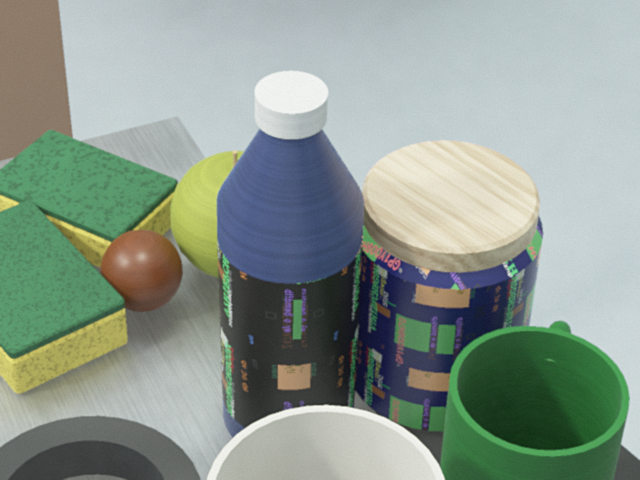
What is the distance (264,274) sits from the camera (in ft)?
2.15

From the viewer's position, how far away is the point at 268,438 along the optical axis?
604 mm

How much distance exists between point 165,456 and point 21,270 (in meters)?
0.14

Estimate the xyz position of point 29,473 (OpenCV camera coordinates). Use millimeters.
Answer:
(-133, 107, 702)

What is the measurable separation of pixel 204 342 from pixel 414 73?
5.238 feet

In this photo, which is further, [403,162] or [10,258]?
[10,258]

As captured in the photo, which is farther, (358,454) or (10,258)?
(10,258)

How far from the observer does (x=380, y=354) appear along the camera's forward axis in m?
0.72

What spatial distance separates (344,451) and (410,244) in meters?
0.10

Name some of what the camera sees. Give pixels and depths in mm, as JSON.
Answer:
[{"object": "jar", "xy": [440, 270], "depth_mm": 677}, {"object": "sponge", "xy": [87, 192], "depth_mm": 835}]

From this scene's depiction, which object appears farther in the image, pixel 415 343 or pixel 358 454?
pixel 415 343

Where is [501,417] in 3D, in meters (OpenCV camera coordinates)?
(0.082, 0.080, 0.689)

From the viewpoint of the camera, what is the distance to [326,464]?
62.0 centimetres

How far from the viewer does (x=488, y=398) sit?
2.222 feet

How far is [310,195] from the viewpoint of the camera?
2.099ft

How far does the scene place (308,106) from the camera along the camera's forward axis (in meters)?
0.62

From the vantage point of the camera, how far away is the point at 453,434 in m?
0.63

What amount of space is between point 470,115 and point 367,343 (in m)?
1.57
